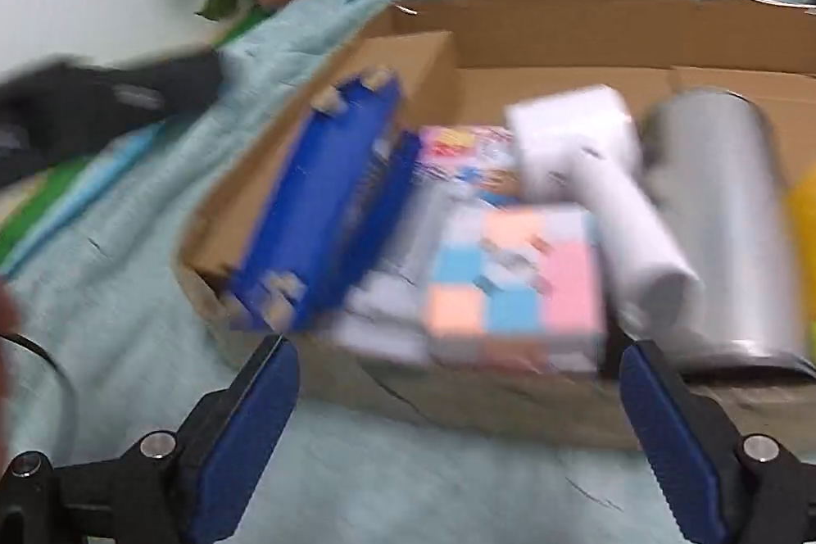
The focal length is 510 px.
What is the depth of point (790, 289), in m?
0.16
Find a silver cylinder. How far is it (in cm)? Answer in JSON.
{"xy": [710, 160], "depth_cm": 20.1}
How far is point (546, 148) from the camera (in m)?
0.24
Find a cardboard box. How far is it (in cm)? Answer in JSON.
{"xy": [474, 35], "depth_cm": 50.4}
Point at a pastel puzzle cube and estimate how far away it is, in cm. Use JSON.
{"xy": [515, 294], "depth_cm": 17.1}
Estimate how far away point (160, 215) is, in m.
0.43
